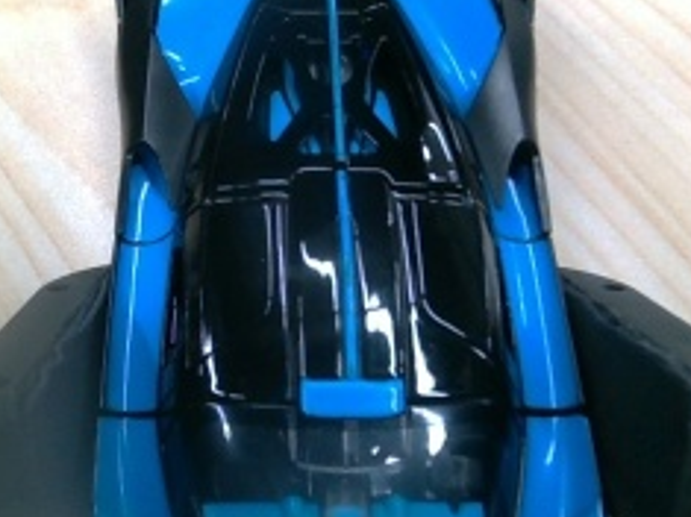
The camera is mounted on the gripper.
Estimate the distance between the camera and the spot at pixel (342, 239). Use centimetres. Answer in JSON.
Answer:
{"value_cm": 7.5}
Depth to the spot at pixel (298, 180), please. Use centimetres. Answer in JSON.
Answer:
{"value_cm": 7.8}
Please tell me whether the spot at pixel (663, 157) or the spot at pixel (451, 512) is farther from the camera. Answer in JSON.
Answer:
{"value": "spot at pixel (663, 157)"}
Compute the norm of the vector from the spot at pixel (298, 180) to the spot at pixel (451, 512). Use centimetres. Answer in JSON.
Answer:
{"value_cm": 4.1}
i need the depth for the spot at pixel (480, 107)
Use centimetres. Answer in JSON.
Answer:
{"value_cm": 8.3}
